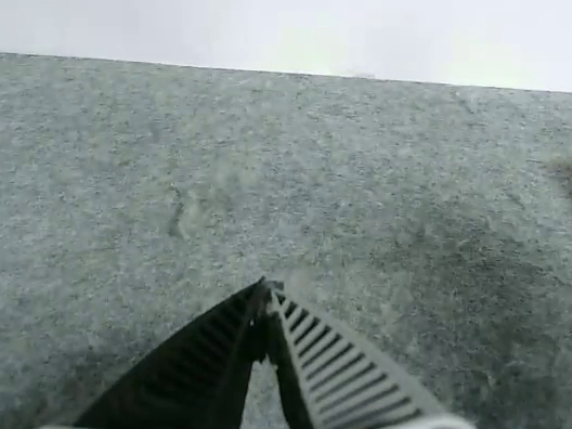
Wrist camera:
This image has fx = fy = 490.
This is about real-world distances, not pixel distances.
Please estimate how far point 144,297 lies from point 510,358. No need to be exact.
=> Roughly 184mm
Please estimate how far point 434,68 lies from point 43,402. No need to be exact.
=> Roughly 397mm
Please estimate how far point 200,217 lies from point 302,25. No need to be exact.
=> Roughly 220mm
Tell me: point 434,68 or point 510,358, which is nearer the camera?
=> Point 510,358
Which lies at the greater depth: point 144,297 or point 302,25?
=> Point 302,25
